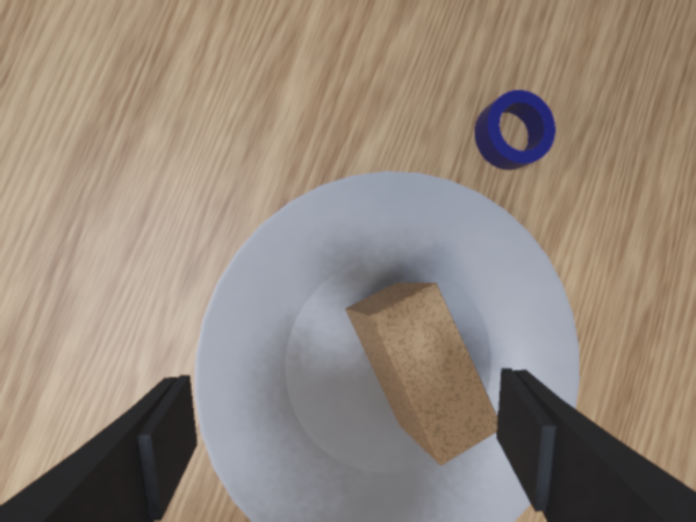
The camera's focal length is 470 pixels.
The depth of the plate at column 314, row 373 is 28.7 cm.
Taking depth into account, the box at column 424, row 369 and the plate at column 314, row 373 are 8.3 cm apart.
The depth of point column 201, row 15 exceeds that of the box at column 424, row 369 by 5.9 cm.
